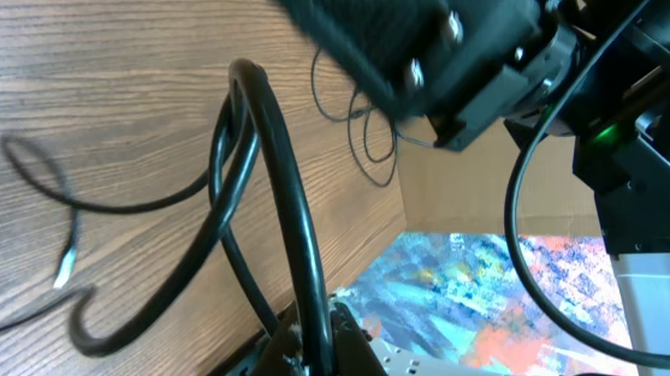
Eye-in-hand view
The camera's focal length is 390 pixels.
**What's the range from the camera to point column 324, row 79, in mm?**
716 mm.

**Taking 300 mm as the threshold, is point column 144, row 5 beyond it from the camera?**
Yep.

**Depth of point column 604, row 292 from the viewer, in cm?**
83.6 cm.

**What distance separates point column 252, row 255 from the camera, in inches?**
21.5 in.

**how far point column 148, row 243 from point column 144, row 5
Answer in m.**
0.265 m.

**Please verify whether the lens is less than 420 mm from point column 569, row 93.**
Yep.

